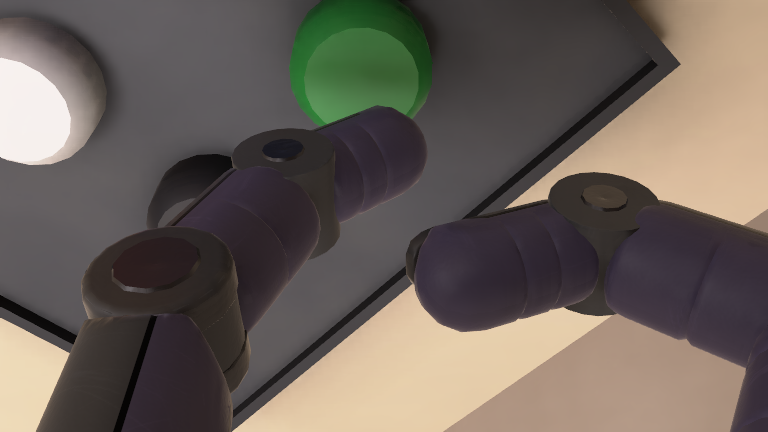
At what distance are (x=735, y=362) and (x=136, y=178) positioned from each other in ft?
0.504

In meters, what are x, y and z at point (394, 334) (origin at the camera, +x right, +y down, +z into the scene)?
(0.004, 0.041, 0.242)

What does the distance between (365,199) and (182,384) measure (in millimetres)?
56

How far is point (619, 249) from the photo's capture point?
0.098 metres

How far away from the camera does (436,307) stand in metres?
0.097

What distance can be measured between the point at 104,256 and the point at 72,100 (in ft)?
0.277

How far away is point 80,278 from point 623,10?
0.169 meters

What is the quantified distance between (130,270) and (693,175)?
0.576 ft

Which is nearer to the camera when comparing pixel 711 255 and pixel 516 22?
pixel 711 255

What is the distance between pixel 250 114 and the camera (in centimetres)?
18.2

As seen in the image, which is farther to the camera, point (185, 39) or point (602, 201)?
point (185, 39)

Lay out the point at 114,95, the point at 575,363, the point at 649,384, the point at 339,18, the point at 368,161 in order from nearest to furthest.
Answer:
the point at 368,161 → the point at 339,18 → the point at 114,95 → the point at 649,384 → the point at 575,363

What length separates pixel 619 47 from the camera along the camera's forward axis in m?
0.176

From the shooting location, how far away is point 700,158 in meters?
0.207

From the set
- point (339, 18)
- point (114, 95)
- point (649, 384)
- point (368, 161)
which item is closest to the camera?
point (368, 161)

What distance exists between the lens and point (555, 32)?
6.80 inches

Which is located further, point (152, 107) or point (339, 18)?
point (152, 107)

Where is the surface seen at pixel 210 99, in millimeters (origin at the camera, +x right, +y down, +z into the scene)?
(-44, -30, 179)

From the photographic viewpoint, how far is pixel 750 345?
0.294 feet

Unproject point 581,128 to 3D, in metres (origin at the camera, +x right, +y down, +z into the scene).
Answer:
(0.052, -0.023, 0.184)

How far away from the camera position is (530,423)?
115.1 cm

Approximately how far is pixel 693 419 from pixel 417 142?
0.953 metres

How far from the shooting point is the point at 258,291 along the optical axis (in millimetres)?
98
